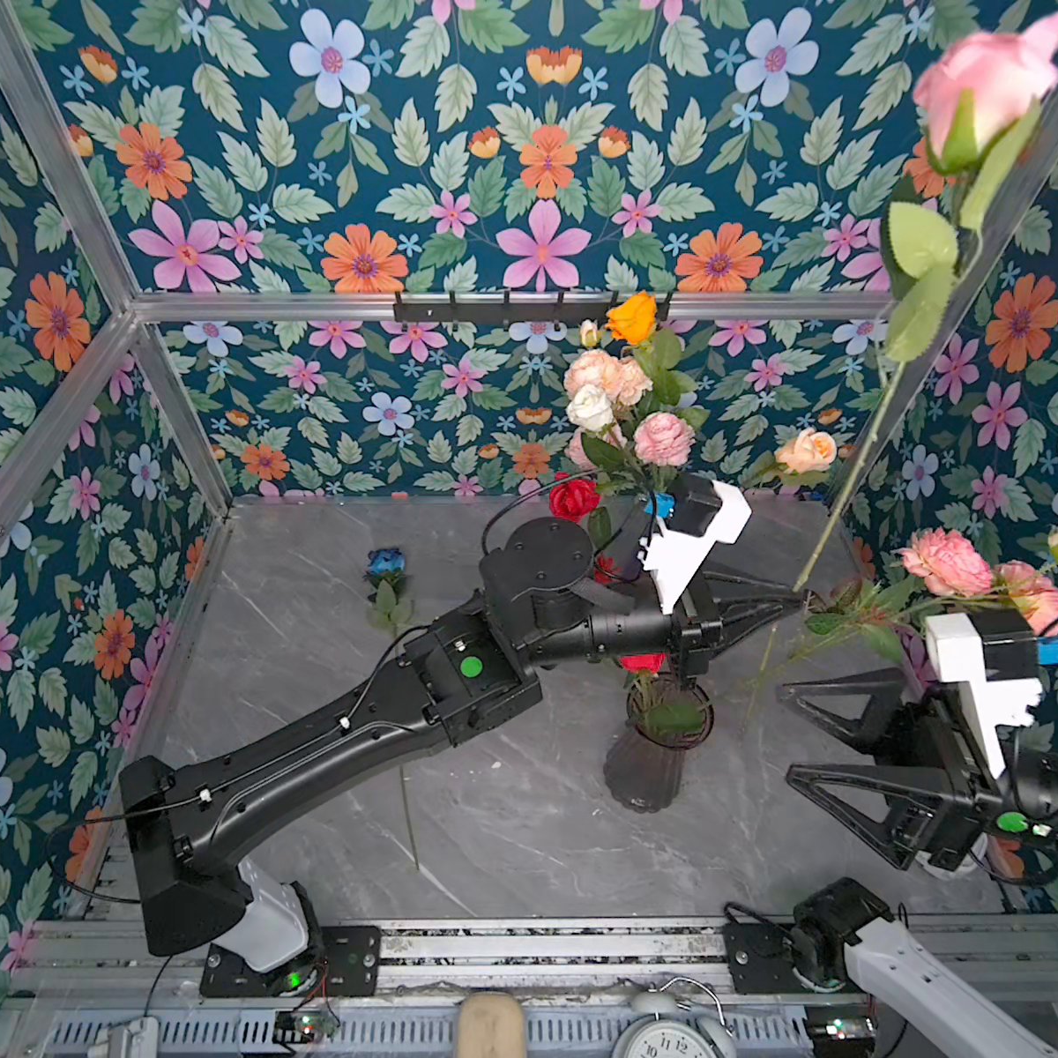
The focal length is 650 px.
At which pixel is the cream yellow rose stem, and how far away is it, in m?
(804, 461), 0.686 m
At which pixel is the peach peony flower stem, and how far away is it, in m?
(626, 379), 0.849 m
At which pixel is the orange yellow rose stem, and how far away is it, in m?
(633, 317), 0.823 m
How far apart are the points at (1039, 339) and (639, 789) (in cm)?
76.2
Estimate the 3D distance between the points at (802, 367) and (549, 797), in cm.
78.2
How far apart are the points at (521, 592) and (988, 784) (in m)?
0.279
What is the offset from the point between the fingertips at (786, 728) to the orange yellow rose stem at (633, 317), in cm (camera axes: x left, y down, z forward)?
1.8, -42.0, 39.7
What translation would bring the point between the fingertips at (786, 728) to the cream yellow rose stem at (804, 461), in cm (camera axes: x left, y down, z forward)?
-13.5, -21.6, 25.9
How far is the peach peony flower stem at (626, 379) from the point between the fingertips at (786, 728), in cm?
54.8
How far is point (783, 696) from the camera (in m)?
0.458
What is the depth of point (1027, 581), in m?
0.532
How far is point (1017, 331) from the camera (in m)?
0.845
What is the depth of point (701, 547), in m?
0.421
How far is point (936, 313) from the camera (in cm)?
35.5
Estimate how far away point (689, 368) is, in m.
1.039
